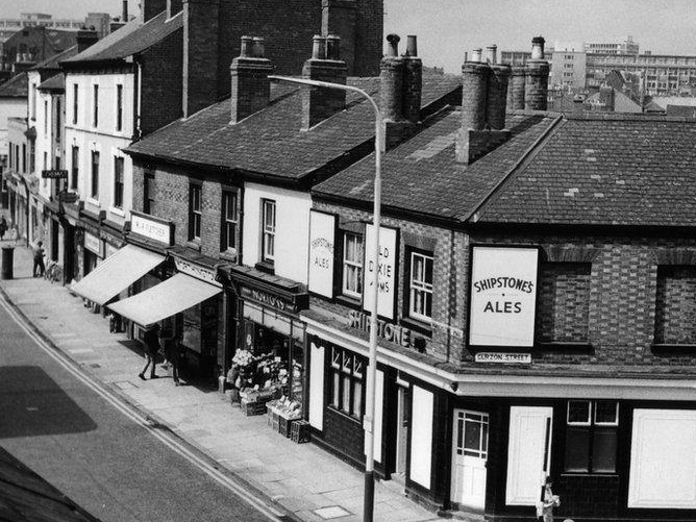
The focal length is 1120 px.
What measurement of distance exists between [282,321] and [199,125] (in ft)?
36.9

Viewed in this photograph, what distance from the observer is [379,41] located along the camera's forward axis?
41183 millimetres

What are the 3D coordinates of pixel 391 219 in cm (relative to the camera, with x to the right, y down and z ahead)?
(93, -90, 2413)

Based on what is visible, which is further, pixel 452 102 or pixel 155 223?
pixel 155 223

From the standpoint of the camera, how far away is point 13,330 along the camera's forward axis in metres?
39.9

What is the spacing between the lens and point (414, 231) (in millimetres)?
23243

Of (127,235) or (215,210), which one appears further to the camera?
(127,235)

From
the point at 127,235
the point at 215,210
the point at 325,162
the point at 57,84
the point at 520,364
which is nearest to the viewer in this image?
the point at 520,364

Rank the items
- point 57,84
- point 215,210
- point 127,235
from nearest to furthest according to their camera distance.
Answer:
point 215,210 → point 127,235 → point 57,84

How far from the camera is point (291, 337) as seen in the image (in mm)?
28314

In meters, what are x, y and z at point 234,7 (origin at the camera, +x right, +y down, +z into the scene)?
(-4.01, -8.99, 40.12)

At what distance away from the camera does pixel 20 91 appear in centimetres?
7812

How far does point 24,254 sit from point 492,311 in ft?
140

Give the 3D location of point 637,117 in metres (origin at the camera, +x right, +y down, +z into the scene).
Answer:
(6.21, -3.09, 23.81)

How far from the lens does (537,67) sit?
87.7ft

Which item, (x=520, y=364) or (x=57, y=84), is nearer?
(x=520, y=364)

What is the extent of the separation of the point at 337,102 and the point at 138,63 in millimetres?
10935

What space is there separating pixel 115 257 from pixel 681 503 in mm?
22419

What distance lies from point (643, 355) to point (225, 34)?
23.3 metres

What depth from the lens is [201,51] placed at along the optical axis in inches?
1551

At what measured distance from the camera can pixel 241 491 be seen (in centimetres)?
2320

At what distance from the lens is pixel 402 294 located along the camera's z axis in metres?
23.6

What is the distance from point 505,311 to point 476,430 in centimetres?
252
